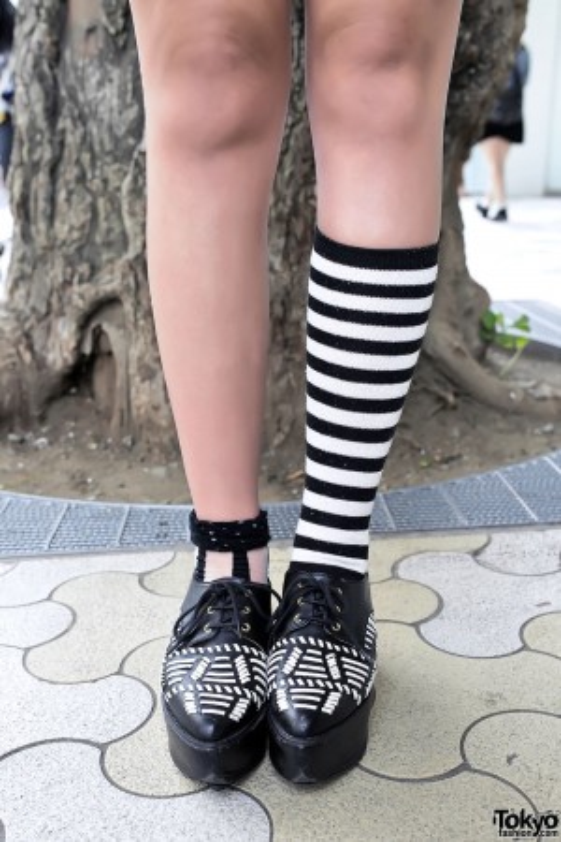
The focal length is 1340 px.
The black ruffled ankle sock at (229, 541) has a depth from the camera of 46 inches.
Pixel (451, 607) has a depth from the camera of 54 inches.
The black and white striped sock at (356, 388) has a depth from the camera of 44 inches.
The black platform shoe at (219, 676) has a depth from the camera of 43 inches.
